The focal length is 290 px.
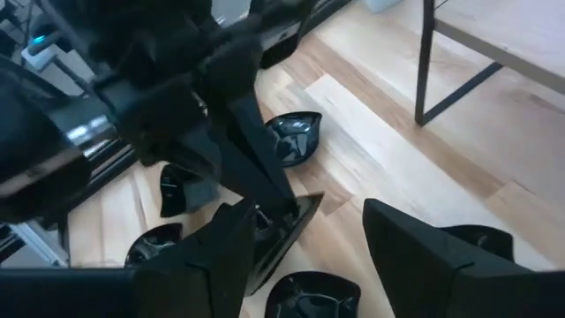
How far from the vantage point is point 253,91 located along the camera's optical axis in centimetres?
13.7

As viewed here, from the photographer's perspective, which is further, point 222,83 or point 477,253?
point 222,83

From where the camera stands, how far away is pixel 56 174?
0.125 meters

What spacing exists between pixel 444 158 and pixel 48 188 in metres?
0.339

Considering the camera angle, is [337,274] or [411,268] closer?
[411,268]

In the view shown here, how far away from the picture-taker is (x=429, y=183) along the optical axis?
1.008 feet

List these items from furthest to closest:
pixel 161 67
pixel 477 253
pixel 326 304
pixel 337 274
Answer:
1. pixel 337 274
2. pixel 326 304
3. pixel 161 67
4. pixel 477 253

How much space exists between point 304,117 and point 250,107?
245 mm

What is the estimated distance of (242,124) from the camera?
13.1 cm

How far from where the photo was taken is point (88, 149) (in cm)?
12.4

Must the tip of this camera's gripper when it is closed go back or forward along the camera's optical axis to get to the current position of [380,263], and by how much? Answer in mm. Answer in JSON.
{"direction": "back", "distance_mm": 18}

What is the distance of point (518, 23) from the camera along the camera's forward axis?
0.631ft

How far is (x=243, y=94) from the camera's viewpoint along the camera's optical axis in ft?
0.440

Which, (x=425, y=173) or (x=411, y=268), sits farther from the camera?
(x=425, y=173)

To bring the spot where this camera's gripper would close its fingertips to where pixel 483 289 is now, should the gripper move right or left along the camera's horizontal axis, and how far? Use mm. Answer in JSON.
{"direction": "right", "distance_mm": 26}

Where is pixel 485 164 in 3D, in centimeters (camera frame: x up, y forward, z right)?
(-0.5, 29.5, 21.1)

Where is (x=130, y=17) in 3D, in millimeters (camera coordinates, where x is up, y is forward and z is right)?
(60, 119, -64)

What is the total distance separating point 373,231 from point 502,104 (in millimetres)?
323

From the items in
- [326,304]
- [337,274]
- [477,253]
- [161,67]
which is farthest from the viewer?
[337,274]

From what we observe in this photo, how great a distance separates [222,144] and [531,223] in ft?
0.964

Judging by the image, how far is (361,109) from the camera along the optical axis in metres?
0.383

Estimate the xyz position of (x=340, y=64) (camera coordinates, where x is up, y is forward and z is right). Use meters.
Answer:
(0.147, 0.435, 0.089)

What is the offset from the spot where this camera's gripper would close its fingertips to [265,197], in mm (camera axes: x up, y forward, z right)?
(2, 19, -18)

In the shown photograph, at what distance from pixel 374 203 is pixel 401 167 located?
249 mm

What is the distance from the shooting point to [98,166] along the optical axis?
502 millimetres

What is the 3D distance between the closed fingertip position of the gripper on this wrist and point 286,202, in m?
0.024

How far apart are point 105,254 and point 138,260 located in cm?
9.6
